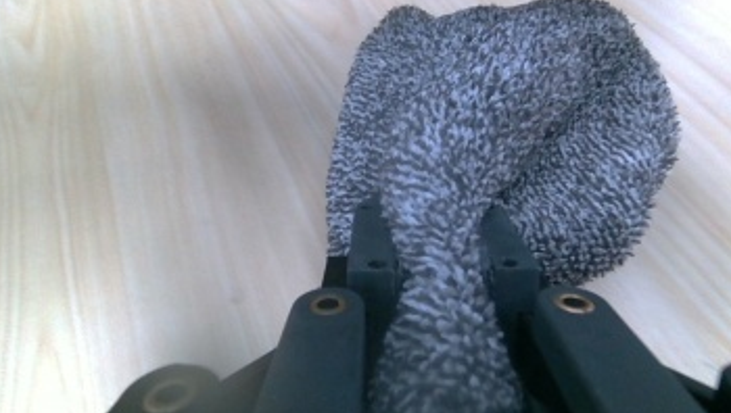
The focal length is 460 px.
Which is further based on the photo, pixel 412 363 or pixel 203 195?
pixel 203 195

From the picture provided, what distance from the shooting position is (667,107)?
0.116 metres

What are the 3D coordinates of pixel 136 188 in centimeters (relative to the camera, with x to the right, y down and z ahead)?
(-10.9, -0.8, 22.1)

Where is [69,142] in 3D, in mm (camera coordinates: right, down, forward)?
(-158, -34, 248)

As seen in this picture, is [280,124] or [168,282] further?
[280,124]

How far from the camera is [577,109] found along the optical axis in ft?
0.357

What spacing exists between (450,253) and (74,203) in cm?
21.2

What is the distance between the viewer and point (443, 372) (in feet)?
0.226

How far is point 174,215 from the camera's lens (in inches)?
8.17

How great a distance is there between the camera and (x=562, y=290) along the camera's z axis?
2.90 inches

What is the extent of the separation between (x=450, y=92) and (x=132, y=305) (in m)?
0.160

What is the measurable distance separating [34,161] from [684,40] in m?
0.329

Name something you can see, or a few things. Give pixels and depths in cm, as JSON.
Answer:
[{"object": "bunched grey fuzzy cloth", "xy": [506, 113], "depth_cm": 9.3}]

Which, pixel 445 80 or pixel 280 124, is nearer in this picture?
pixel 445 80

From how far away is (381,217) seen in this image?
9.2cm

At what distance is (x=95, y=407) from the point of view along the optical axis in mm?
169

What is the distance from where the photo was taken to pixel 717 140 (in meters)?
0.173

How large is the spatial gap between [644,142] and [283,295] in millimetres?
131
